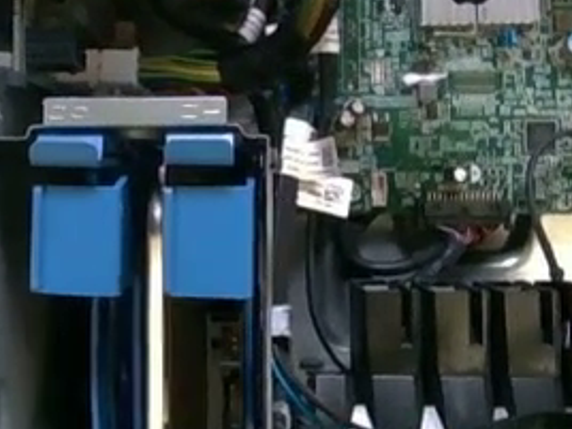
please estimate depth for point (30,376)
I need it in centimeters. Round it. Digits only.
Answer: 24
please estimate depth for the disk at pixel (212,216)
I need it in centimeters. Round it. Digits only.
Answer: 20
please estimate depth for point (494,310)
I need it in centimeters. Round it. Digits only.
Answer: 27
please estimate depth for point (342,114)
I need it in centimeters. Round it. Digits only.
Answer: 33
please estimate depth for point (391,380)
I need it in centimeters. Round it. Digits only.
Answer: 26
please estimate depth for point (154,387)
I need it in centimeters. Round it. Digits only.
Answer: 21
